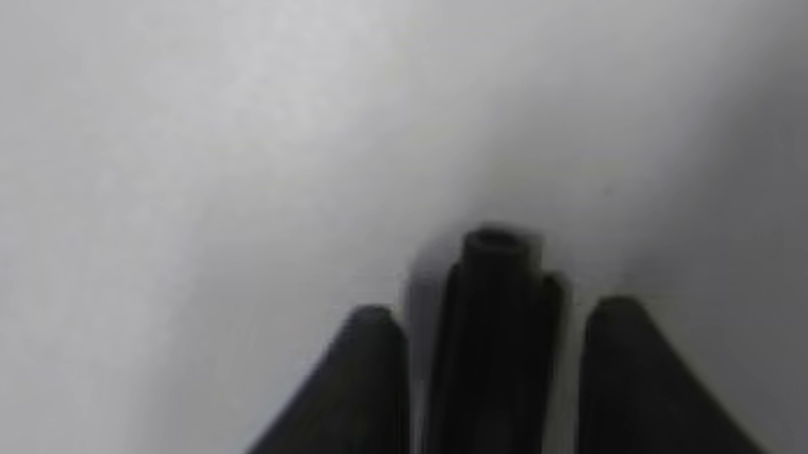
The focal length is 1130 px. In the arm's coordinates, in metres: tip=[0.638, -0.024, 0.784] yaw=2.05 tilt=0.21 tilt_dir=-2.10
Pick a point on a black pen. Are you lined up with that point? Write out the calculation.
Black pen: pixel (501, 309)
Going straight down, the gripper lands at: (498, 388)
Gap right in the picture ≈ 0.000 m
Gap up in the picture ≈ 0.009 m
Picture right, in the arm's axes = (cos(yaw), sin(yaw)) = (cos(2.05), sin(2.05)) = (-0.461, 0.887)
Picture up, in the arm's axes = (-sin(yaw), cos(yaw)) = (-0.887, -0.461)
Move = gap right × picture right + gap up × picture up = 0.000 × (-0.461, 0.887) + 0.009 × (-0.887, -0.461) = (-0.008, -0.004) m
New position = tip + move = (0.638, -0.024) + (-0.008, -0.004) = (0.630, -0.028) m
Distance to move = √((-0.008)² + (-0.004)²) = 0.009 m
Lined up (within 0.02 m)? 0.009 < 0.02, so yes
